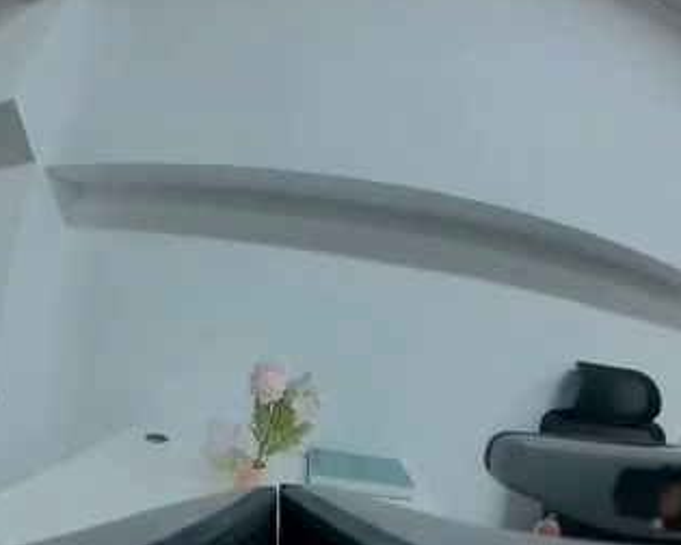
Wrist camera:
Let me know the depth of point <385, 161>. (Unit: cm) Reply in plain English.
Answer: Maybe 79.7cm.
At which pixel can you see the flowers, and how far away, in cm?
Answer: <273, 405>, 44.8cm
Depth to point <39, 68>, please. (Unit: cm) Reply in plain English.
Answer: 65.4cm.
